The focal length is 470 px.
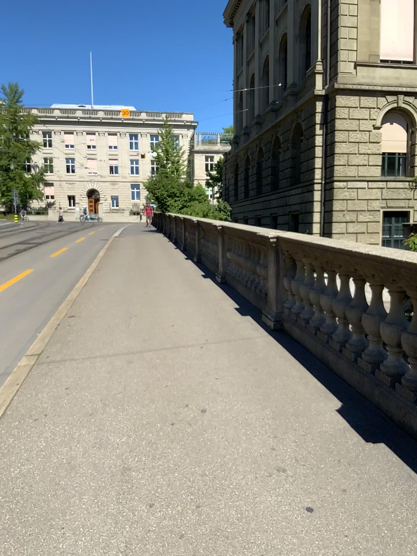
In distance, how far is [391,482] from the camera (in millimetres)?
2334

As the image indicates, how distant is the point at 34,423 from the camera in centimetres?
311

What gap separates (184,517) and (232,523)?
22 centimetres

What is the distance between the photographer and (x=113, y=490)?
2.35m

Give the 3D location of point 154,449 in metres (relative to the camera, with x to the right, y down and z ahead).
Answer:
(-0.32, 1.01, 2.73)

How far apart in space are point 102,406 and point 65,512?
1.17 meters

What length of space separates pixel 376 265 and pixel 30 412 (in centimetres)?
256

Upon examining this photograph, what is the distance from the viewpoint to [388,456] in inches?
101

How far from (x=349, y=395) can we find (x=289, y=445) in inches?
33.6

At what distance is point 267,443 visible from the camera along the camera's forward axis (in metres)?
2.74

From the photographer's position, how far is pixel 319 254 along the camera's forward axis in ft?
13.0

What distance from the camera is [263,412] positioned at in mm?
3141

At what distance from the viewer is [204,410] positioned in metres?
3.21

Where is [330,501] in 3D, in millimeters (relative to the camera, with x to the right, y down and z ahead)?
(569, 1062, 2203)

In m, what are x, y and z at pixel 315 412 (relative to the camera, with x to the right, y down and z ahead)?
(0.70, 0.91, 3.10)

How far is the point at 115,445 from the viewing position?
9.19 feet
